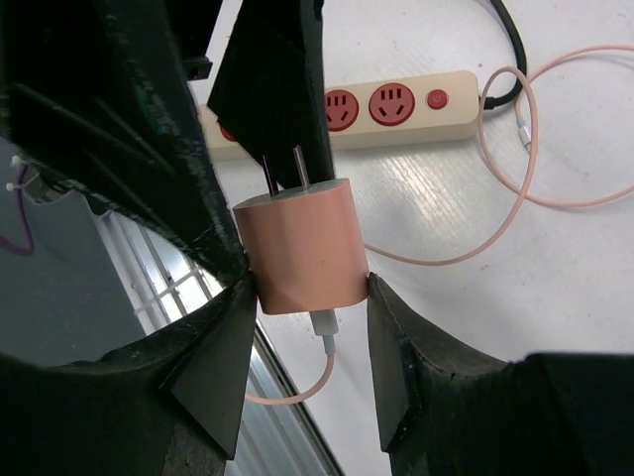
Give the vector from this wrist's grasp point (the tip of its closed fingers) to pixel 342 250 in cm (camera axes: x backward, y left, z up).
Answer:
(1.5, -1.1, 1.4)

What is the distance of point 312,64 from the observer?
14.2cm

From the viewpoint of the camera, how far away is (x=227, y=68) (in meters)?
0.161

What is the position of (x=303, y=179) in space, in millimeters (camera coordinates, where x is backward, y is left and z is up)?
(-153, 8, 22)

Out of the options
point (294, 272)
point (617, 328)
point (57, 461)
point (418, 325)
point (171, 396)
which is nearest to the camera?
point (57, 461)

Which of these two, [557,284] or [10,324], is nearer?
[557,284]

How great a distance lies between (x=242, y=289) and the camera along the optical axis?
12.4 centimetres

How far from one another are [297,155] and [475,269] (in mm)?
204

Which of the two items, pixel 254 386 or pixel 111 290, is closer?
pixel 254 386

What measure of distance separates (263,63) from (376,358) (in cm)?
11.6

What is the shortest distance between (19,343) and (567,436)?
1.652ft

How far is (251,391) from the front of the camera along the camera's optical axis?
1.083 feet

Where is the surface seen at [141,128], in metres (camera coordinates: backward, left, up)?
(-0.107, 0.051, 0.030)

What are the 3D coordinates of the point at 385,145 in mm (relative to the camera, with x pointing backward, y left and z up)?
(-335, -52, 78)

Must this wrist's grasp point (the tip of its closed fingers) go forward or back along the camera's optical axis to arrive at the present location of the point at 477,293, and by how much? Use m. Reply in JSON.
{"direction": "forward", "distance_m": 0.150}

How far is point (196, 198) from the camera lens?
0.360ft

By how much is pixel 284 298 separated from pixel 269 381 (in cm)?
21.4

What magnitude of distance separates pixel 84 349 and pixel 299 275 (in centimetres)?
34.3

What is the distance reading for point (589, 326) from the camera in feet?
0.906

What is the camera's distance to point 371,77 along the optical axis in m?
0.354

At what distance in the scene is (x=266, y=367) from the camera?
33.0 cm

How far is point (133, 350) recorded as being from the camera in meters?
0.078

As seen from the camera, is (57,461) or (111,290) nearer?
(57,461)

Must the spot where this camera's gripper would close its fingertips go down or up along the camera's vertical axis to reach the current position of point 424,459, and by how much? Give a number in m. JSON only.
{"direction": "down", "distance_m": 0.021}

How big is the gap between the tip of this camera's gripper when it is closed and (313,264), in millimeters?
17

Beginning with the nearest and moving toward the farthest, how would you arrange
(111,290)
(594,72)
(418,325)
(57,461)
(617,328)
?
(57,461) → (418,325) → (617,328) → (594,72) → (111,290)

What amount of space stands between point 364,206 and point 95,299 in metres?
0.280
